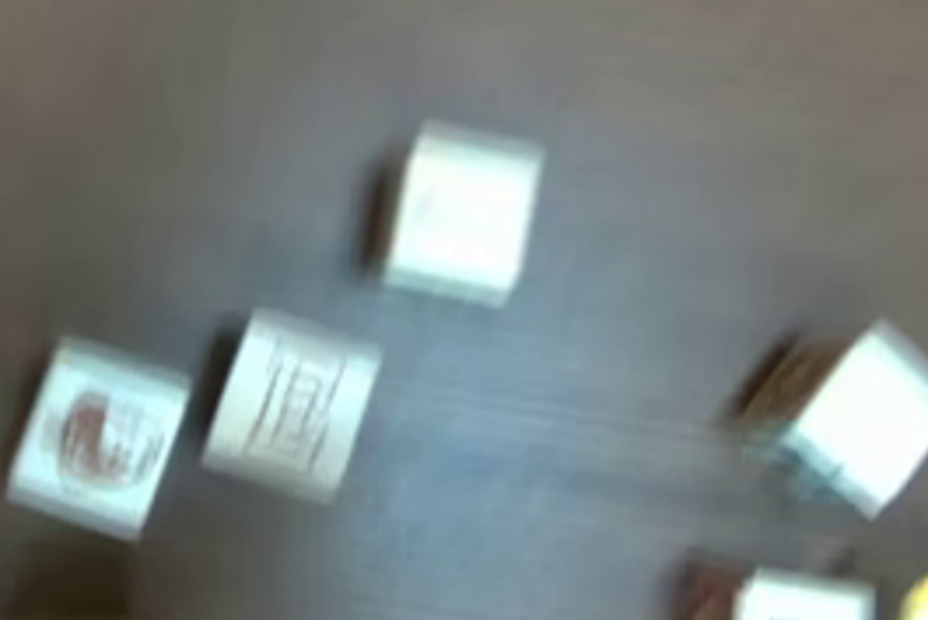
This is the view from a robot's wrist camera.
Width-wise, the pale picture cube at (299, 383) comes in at three centimetres.
